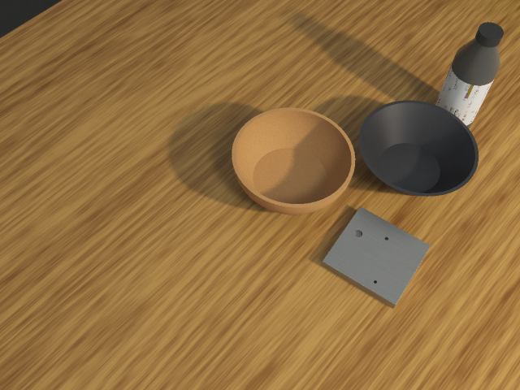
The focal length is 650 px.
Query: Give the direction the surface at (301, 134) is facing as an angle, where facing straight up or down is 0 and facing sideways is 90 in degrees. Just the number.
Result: 57
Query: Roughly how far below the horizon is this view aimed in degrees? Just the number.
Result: 57
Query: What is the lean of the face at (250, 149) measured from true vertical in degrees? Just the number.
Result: 32
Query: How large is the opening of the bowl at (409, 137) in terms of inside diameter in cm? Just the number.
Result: 14
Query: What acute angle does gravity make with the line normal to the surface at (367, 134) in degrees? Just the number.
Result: 56
